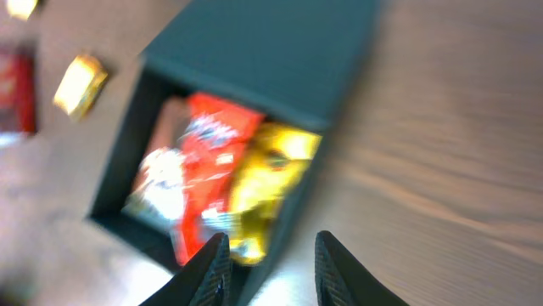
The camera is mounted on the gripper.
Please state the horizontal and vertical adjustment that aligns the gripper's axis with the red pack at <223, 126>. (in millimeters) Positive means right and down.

(-47, 21)

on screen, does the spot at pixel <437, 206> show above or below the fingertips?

above

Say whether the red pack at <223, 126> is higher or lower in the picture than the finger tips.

higher

